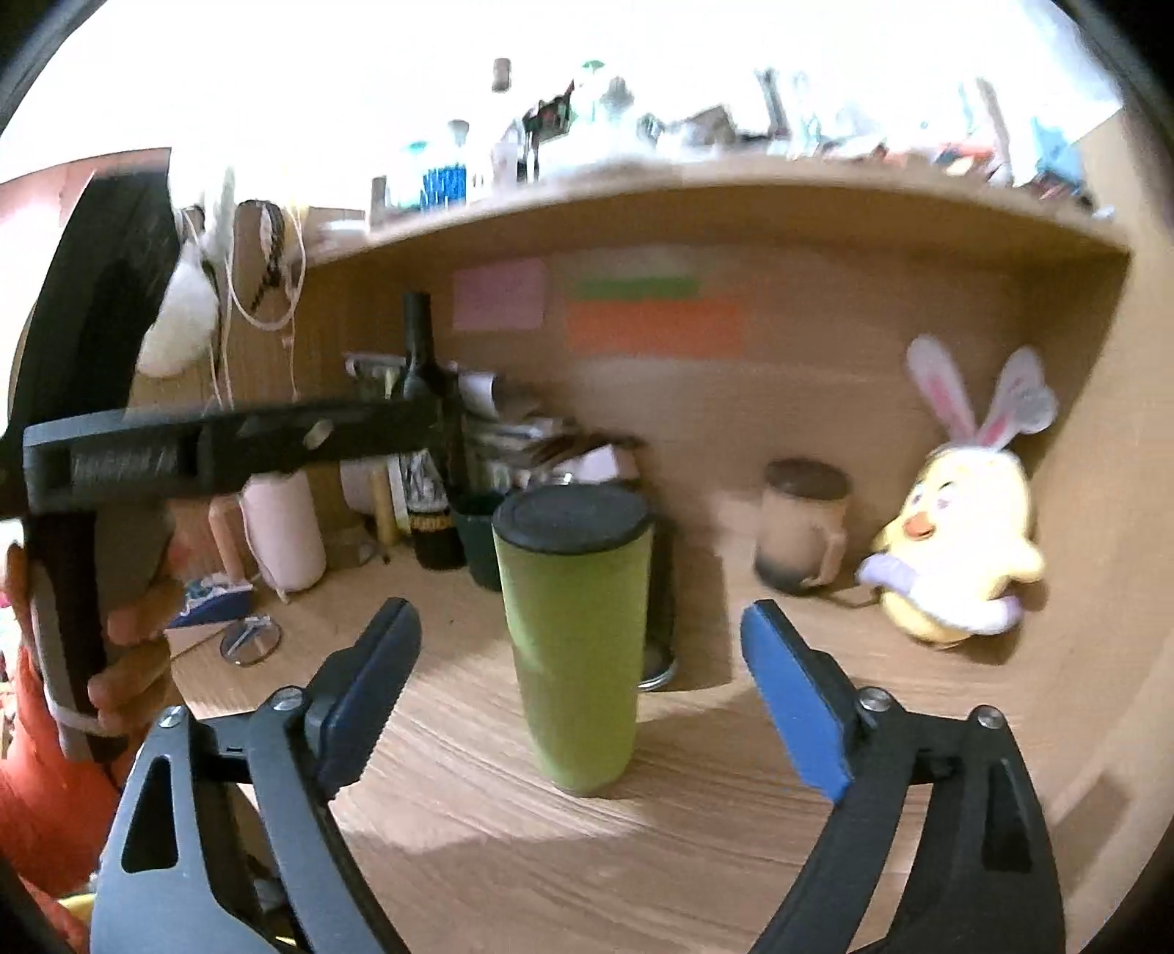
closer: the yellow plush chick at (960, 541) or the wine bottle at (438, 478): The yellow plush chick
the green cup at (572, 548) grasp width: 5.7 centimeters
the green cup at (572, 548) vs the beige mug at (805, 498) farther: The beige mug
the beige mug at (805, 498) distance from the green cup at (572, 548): 29.5 centimeters
